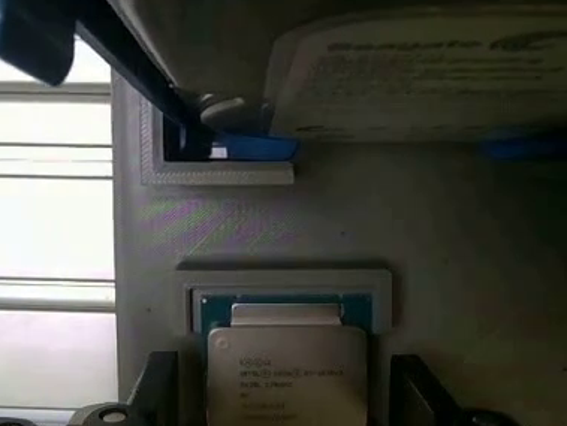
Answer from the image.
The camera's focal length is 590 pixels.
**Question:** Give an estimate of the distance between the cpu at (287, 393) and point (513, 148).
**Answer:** 0.087 m

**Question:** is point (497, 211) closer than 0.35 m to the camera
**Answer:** Yes

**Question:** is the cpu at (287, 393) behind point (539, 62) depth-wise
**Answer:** Yes

